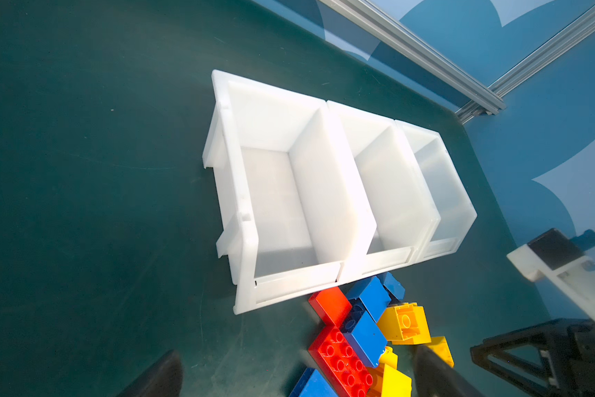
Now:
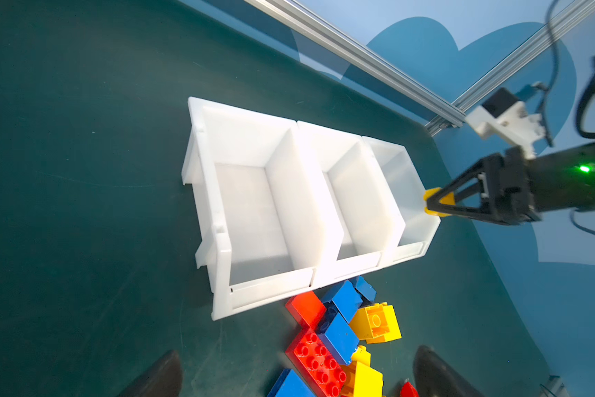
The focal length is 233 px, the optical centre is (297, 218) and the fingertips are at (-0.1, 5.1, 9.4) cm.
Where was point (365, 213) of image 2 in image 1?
[395, 205]
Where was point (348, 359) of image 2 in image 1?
[376, 361]
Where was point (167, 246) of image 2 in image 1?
[187, 233]
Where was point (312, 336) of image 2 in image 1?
[337, 335]
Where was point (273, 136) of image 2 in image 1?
[301, 117]
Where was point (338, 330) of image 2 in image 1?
[365, 329]
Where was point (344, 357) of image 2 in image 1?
[371, 359]
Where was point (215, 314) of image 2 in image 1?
[237, 308]
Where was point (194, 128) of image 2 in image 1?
[218, 104]
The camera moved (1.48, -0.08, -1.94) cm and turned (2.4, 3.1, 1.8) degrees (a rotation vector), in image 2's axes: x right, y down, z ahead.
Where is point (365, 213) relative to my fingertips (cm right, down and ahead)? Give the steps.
Match in image 1: (395, 205)
Lens distortion: small
Without the rotation = (395, 205) rotated by (-2.4, -3.1, -1.8) degrees = (380, 212)
Disparity in x = 380 - 365 = 15 px
Pixels from centre = 380 - 297 = 83 px
Depth = (focal length * move right - pixels from centre * move ahead) / disparity = (233 * 1.48 - 83 * (-1.94)) / 15 = (344.84 - (-161.02)) / 15 = 505.86 / 15 = 33.7 cm
Right of the camera = (x - centre x) * depth / focal length = (365 - 297) * 33.7 / 233 = 9.8 cm
Down from the camera = (y - centre y) * depth / focal length = (213 - 218) * 33.7 / 233 = -0.7 cm
Offset = (right, down, depth) - fingertips = (9.8, -0.7, 33.7) - (-0.1, 5.1, 9.4) = (9.9, -5.8, 24.3) cm
If I closed now, would that point be between the fingertips? no
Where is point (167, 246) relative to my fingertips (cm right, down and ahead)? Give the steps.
Match in image 1: (187, 233)
Lens distortion: small
Without the rotation = (187, 233) rotated by (-2.4, -3.1, -1.8) degrees = (171, 247)
Disparity in x = 171 - 167 = 4 px, too small to triangulate
Depth: about 22.1 cm
Right of the camera: about -12.3 cm
Down from the camera: about 2.5 cm
Offset = (right, down, depth) - fingertips = (-12.3, 2.5, 22.1) - (-0.1, 5.1, 9.4) = (-12.2, -2.6, 12.7) cm
If I closed now, would that point be between the fingertips? no
